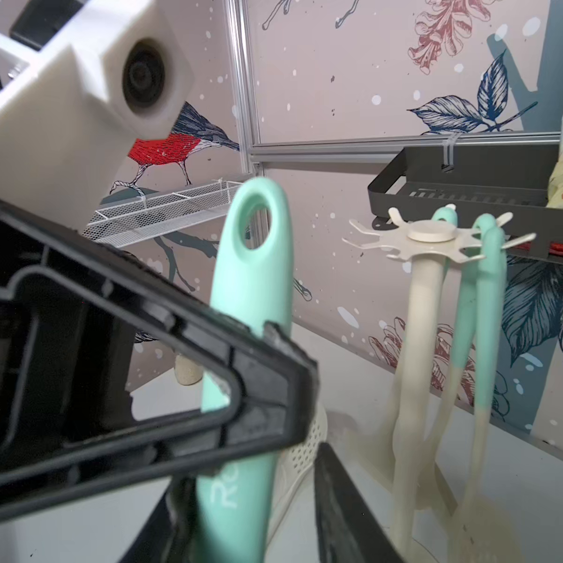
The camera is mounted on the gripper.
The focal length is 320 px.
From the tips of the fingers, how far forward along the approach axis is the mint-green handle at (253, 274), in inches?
~0.4 in
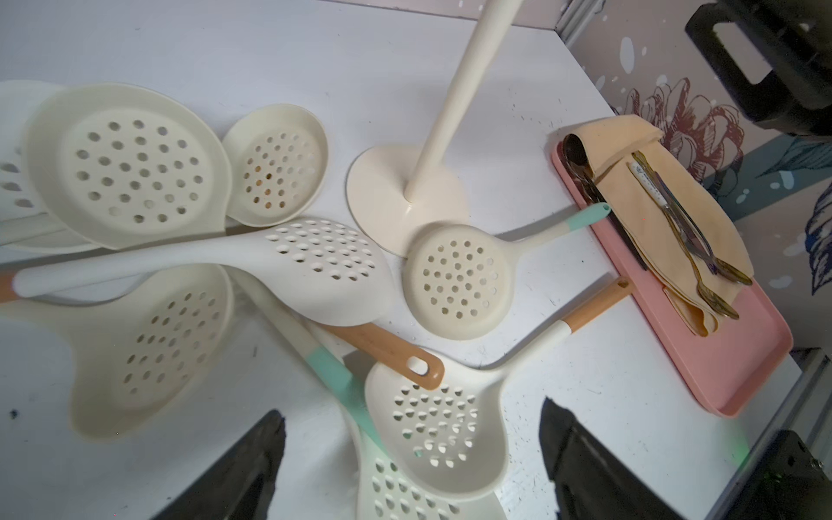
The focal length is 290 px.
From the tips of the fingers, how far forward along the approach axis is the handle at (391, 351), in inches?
~3.7 in
